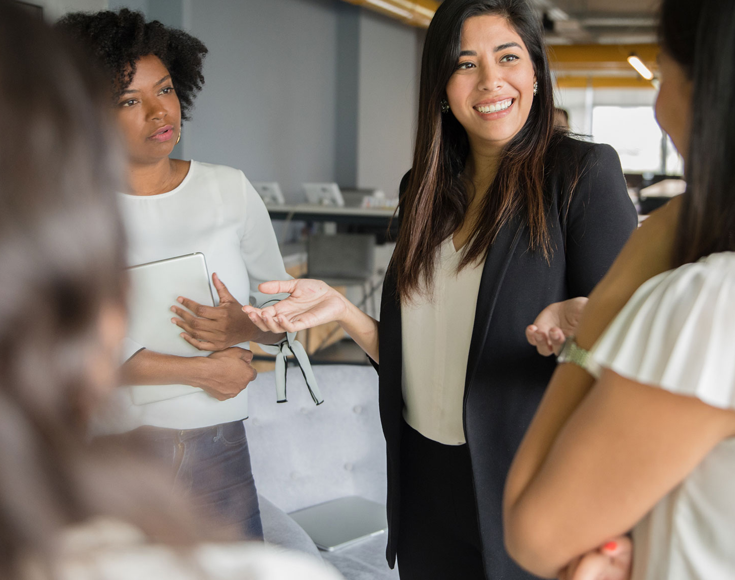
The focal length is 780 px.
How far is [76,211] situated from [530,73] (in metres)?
1.28

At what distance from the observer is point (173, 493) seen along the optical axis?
0.47m

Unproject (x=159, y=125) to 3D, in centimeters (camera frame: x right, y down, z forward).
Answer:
(-42, -34, 158)

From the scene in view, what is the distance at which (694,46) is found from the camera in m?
0.73

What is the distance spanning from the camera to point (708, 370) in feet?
2.17

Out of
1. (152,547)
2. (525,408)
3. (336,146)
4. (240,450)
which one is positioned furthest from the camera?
(336,146)

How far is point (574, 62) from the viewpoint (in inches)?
504

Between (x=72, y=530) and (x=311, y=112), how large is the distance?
7816 mm

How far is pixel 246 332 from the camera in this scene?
163 cm

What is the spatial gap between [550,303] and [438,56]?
1.79 feet

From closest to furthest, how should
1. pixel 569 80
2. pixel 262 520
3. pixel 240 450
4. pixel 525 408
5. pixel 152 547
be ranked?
pixel 152 547 < pixel 525 408 < pixel 240 450 < pixel 262 520 < pixel 569 80

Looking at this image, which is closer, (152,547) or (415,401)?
(152,547)

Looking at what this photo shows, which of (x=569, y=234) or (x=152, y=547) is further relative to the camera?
(x=569, y=234)

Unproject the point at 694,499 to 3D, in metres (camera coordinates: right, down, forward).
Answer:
(0.30, 0.19, 0.72)

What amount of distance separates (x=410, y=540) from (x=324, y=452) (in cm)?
99

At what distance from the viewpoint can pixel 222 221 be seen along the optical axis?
1629 millimetres

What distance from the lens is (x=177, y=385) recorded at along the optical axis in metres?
1.54

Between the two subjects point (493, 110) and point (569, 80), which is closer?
point (493, 110)

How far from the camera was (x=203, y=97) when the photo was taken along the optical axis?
6.15 meters

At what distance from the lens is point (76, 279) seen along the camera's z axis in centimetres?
41

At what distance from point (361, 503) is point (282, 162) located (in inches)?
213

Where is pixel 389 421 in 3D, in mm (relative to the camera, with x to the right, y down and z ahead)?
(42, 255, 1520)

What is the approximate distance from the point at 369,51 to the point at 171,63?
279 inches
